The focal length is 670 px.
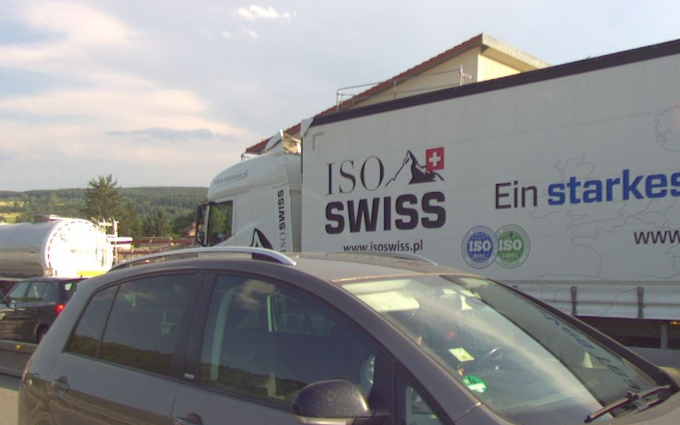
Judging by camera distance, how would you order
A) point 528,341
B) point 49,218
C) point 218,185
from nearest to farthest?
point 528,341 → point 218,185 → point 49,218

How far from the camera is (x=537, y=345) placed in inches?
121

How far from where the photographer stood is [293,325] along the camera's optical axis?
10.7 ft

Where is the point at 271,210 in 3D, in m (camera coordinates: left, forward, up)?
(1.21, 11.87, 0.03)

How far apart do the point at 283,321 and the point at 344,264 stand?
0.40 m

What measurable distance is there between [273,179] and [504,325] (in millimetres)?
8924

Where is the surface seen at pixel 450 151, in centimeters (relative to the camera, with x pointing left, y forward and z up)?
(-157, 946, 83)

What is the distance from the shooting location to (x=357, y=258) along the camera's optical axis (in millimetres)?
3689

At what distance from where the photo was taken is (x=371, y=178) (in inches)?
408

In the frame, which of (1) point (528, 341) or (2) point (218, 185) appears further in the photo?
(2) point (218, 185)

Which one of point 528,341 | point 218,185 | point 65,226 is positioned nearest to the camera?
point 528,341

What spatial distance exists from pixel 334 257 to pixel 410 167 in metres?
6.40

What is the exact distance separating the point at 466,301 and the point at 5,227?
2222cm

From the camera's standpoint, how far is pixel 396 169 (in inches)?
397

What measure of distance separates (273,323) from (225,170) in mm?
9694

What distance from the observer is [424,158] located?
32.0ft

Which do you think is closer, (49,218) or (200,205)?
(200,205)

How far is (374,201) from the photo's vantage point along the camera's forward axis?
10262mm

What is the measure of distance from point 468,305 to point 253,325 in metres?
1.10

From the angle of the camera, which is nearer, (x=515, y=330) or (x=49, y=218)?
(x=515, y=330)

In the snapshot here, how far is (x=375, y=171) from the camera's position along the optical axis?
10.4 meters

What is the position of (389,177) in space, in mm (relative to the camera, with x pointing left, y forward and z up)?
(-757, 10154, 502)

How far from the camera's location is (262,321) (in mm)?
3505
